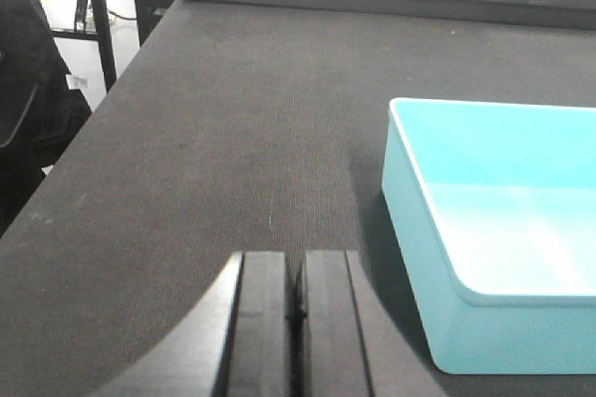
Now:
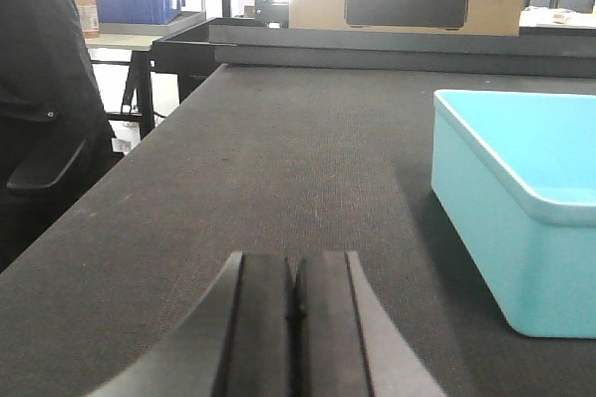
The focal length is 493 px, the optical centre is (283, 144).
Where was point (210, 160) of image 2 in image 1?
[167, 145]
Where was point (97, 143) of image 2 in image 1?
[50, 83]
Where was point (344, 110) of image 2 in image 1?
[305, 73]
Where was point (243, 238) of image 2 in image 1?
[198, 256]
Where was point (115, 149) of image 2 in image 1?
[70, 86]
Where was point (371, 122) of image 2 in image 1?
[331, 92]
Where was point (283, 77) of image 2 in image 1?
[245, 20]
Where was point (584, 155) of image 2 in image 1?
[526, 160]
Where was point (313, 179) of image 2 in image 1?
[269, 173]
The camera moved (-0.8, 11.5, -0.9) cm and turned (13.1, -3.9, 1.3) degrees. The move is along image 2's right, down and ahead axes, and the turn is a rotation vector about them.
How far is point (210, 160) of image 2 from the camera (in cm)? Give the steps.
Same point in image 1: (167, 145)
Lens distortion: small
Corrected for the turn = (167, 145) rotated by (-13.1, 3.9, -1.3) degrees = (201, 261)
Shift in y = 261 - 160 = 101 px
Pixels from centre = 261 - 144 = 117 px
Depth = (focal length * move down - pixels from centre * move ahead) / shift = (493 * 11.5 - 117 * (-0.9)) / 101 = (5669.5 - (-105.3)) / 101 = 5774.8 / 101 = 57.2 cm
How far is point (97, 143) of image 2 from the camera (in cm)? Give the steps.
Same point in image 1: (50, 83)
Lens distortion: small
Corrected for the turn = (50, 83) rotated by (-13.1, 3.9, -1.3) degrees = (90, 201)
Shift in y = 201 - 143 = 58 px
Pixels from centre = 201 - 144 = 57 px
Depth = (focal length * move down - pixels from centre * move ahead) / shift = (493 * 11.5 - 57 * (-0.9)) / 58 = (5669.5 - (-51.3)) / 58 = 5720.8 / 58 = 98.6 cm
